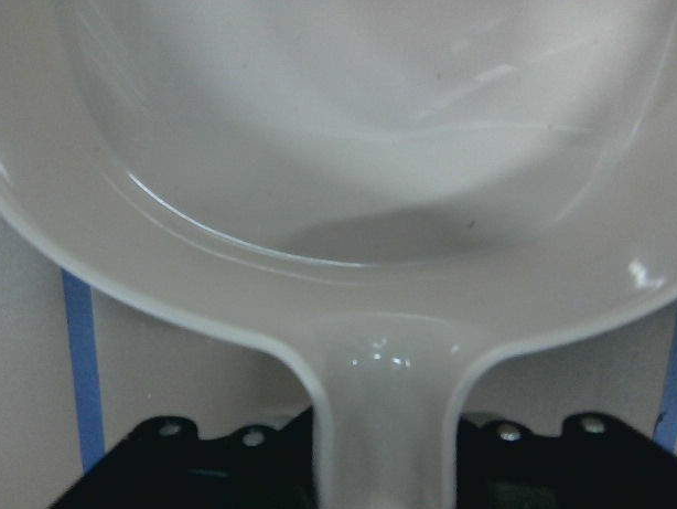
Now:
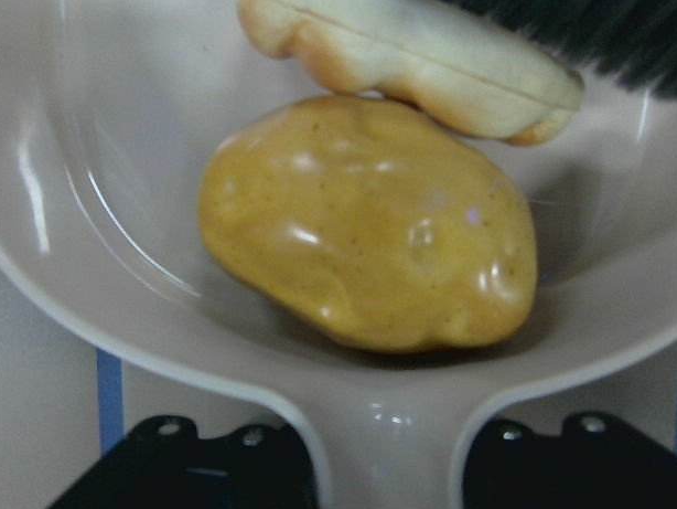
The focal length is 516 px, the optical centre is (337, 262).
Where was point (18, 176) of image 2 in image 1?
out of view
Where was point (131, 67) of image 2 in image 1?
out of view
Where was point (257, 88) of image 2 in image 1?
out of view
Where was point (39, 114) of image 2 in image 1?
out of view
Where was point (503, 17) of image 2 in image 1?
out of view
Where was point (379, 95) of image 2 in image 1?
out of view
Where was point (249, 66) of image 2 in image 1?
out of view
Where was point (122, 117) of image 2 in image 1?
out of view
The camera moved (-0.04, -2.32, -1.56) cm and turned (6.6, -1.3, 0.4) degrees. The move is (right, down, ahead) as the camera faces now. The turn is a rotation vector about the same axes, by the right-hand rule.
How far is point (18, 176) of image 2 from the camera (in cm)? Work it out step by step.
In image 1: out of view, so can't triangulate
Estimated depth ≈ 15.1 cm
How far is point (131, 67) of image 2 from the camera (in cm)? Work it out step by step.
In image 1: out of view, so can't triangulate
Estimated depth ≈ 17.6 cm
